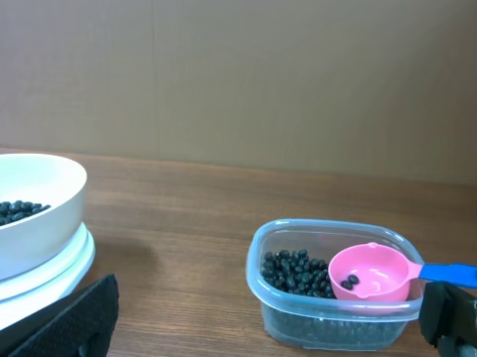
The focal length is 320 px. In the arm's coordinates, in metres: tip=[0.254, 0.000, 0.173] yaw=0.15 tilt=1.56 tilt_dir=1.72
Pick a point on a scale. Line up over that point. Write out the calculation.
Scale: at (1, 301)
Spot straight below the gripper: below the picture
Error right in the picture ≈ -0.221 m
Error up in the picture ≈ 0.128 m
Picture right, in the arm's axes = (cos(yaw), sin(yaw)) = (cos(0.15), sin(0.15)) = (0.989, 0.149)
Picture up, in the arm's axes = (-sin(yaw), cos(yaw)) = (-0.149, 0.989)
Move = error right × picture right + error up × picture up = -0.221 × (0.989, 0.149) + 0.128 × (-0.149, 0.989) = (-0.238, 0.094) m
Target = tip + move = (0.254, 0.000) + (-0.238, 0.094) = (0.016, 0.094) m
Distance to move = √((-0.238)² + 0.094²) = 0.256 m
Lined up before moving (within 0.02 m)? 0.256 ≥ 0.02, so no
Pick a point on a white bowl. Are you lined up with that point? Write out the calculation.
White bowl: at (36, 178)
Spot straight below the gripper: below the picture
Error right in the picture ≈ -0.268 m
Error up in the picture ≈ 0.259 m
Picture right, in the arm's axes = (cos(yaw), sin(yaw)) = (cos(0.15), sin(0.15)) = (0.989, 0.149)
Picture up, in the arm's axes = (-sin(yaw), cos(yaw)) = (-0.149, 0.989)
Move = error right × picture right + error up × picture up = -0.268 × (0.989, 0.149) + 0.259 × (-0.149, 0.989) = (-0.304, 0.216) m
Target = tip + move = (0.254, 0.000) + (-0.304, 0.216) = (-0.050, 0.216) m
Distance to move = √((-0.304)² + 0.216²) = 0.373 m
Lined up (within 0.02 m)? 0.373 ≥ 0.02, so no
